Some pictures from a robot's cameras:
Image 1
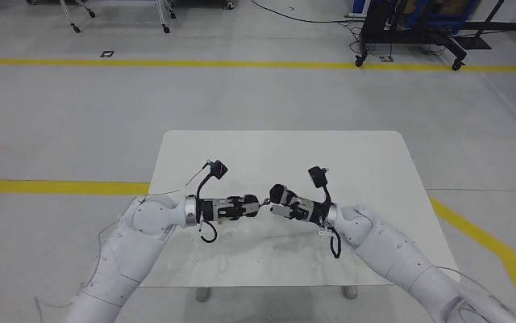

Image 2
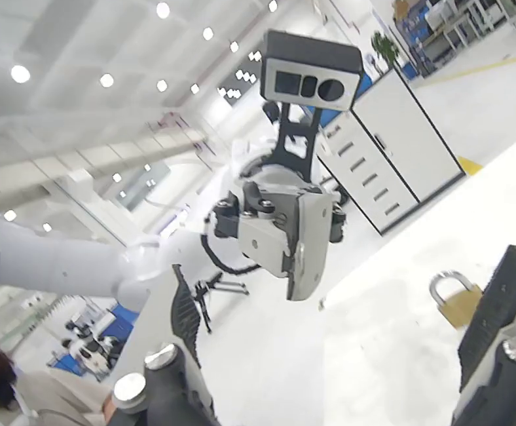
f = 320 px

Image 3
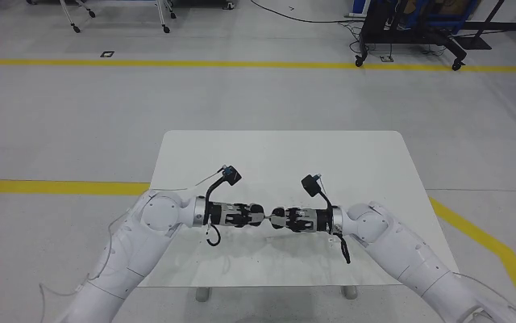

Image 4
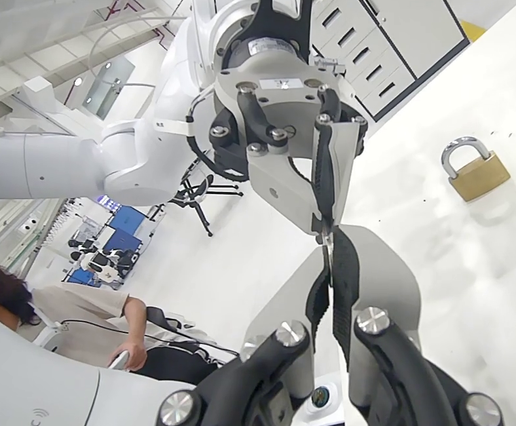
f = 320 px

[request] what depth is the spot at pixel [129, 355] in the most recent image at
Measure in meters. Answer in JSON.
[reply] {"answer_m": 1.11}
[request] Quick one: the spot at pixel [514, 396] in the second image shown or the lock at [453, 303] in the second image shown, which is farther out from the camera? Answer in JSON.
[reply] {"answer": "lock at [453, 303] in the second image shown"}
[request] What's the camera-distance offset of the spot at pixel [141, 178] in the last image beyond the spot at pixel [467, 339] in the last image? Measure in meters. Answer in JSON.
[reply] {"answer_m": 0.26}
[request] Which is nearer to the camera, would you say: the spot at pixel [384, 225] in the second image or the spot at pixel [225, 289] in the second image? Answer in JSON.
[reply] {"answer": "spot at pixel [384, 225] in the second image"}
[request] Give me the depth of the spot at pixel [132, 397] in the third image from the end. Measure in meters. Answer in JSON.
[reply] {"answer_m": 0.09}
